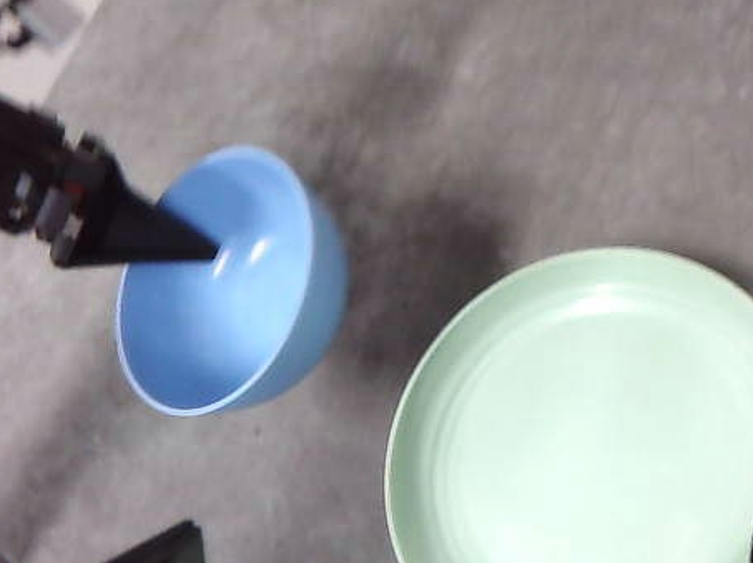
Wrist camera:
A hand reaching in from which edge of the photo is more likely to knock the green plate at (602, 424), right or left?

right

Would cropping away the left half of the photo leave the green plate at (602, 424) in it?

yes

